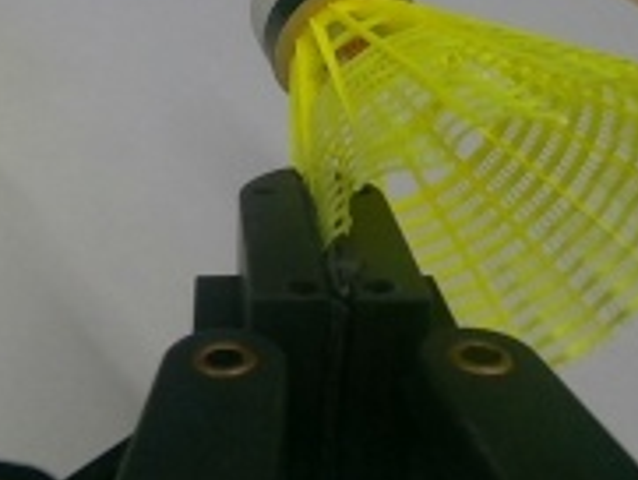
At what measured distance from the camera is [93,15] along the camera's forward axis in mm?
265

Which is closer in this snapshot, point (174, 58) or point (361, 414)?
point (361, 414)

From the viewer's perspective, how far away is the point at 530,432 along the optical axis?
0.064 metres

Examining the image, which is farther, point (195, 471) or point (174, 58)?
point (174, 58)

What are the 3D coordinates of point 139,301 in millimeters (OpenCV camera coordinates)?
(-48, 16, 200)

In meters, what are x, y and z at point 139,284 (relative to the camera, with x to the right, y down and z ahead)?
(-0.049, 0.012, 0.204)

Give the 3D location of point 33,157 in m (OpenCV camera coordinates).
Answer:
(-0.085, -0.024, 0.219)

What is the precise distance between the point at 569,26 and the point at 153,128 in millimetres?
200

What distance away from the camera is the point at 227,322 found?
0.081 m

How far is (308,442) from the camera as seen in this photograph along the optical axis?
0.257 feet

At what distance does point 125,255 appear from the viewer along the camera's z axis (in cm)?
20.7

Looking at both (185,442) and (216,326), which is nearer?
(185,442)

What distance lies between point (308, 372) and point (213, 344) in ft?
0.035

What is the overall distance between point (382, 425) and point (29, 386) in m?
0.125

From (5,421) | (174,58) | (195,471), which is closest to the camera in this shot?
(195,471)

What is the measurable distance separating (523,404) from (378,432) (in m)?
0.018

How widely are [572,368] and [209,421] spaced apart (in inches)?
7.26

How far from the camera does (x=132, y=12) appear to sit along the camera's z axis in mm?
272

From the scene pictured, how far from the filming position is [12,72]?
238mm

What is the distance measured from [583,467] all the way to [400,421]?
0.022 metres

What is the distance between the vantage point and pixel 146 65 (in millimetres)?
256

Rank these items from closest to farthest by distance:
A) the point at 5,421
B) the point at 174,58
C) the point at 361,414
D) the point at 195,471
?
the point at 195,471, the point at 361,414, the point at 5,421, the point at 174,58

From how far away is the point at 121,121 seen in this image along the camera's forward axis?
23.7 centimetres
